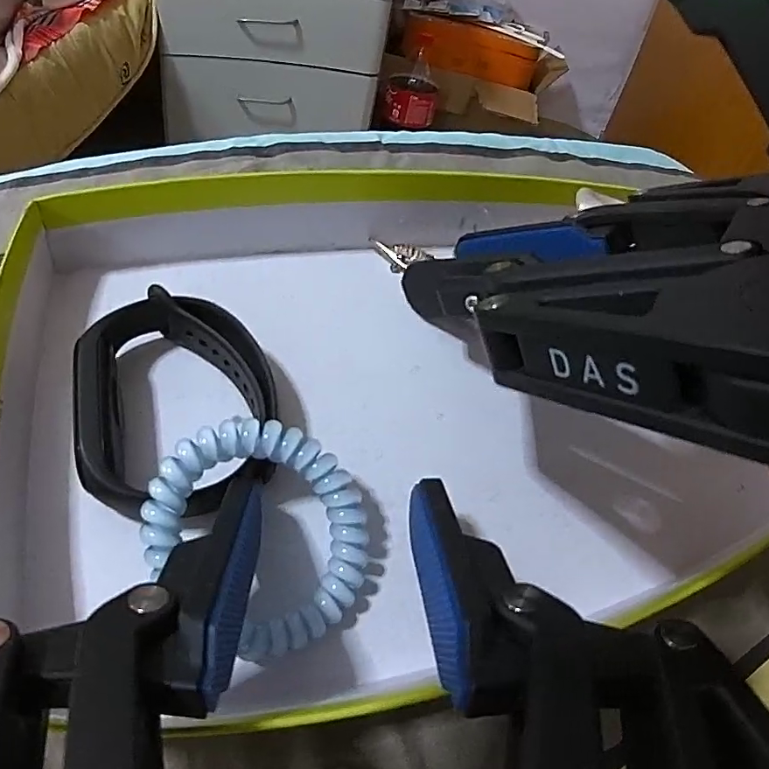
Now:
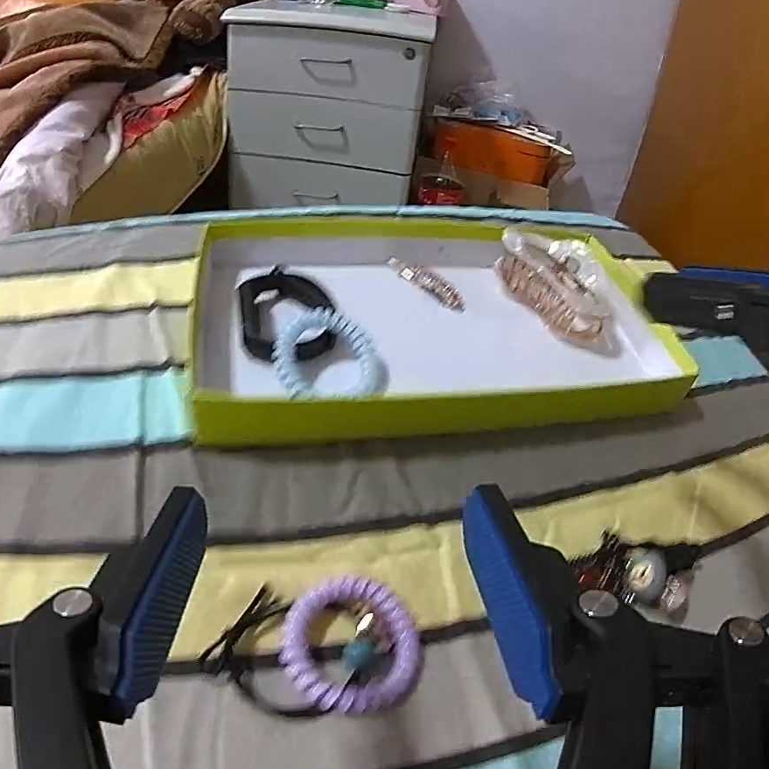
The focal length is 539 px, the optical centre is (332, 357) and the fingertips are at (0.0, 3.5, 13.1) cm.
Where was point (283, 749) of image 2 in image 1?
out of view
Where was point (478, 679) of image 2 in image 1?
out of view
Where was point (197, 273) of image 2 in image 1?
out of view
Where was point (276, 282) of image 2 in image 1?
[158, 315]
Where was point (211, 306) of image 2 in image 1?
[40, 363]
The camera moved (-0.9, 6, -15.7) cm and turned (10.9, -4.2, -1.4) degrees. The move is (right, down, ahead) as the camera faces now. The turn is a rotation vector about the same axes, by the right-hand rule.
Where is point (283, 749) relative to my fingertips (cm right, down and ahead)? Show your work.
In image 1: out of view, so can't triangulate
Depth ≈ 14.6 cm
Right of the camera ≈ -1.7 cm
Down from the camera ≈ 13.2 cm
From the fingertips = (right, down, depth) − fingertips = (-1.7, 13.2, 14.6) − (0.0, 3.5, 13.1) = (-1.7, 9.7, 1.5) cm
Would closing now pinch that exact spot? no
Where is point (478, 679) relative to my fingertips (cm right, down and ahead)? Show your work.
In image 1: out of view, so can't triangulate
Depth ≈ 16.9 cm
Right of the camera ≈ 5.4 cm
Down from the camera ≈ 12.0 cm
From the fingertips = (right, down, depth) − fingertips = (5.4, 12.0, 16.9) − (0.0, 3.5, 13.1) = (5.4, 8.5, 3.8) cm
Would closing now pinch that exact spot? no
